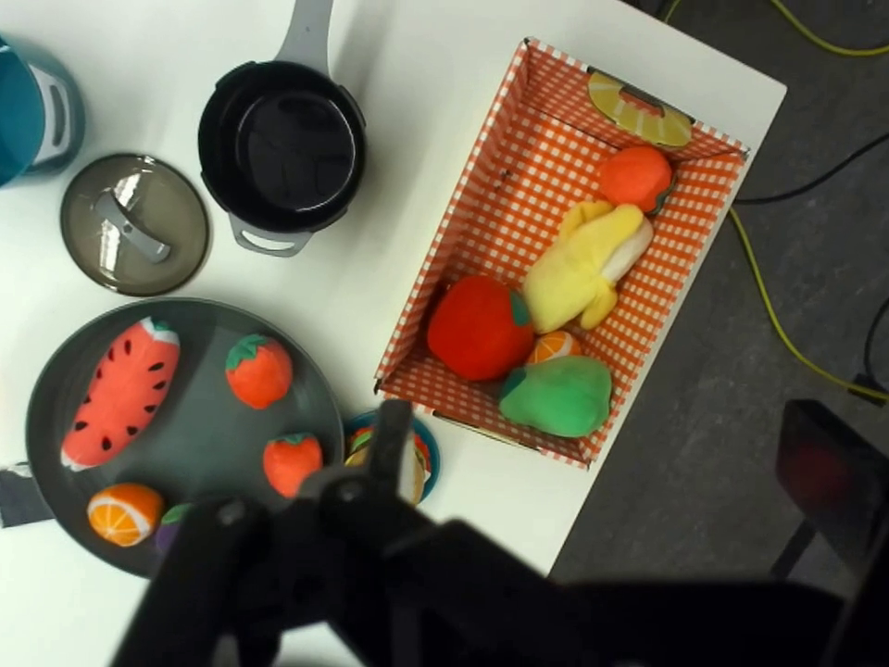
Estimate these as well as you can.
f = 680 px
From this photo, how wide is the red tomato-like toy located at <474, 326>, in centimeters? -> 7.8 centimeters or so.
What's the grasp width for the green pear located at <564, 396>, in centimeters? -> 5.8 centimeters, roughly.
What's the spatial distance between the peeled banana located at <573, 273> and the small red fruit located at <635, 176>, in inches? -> Somewhere around 3.4 inches.
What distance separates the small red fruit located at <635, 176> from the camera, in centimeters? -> Roughly 51.5 centimeters from the viewpoint.
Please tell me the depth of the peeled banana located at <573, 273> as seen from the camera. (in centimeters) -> Close to 52.2 centimeters.
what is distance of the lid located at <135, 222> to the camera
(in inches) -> That's 20.9 inches.
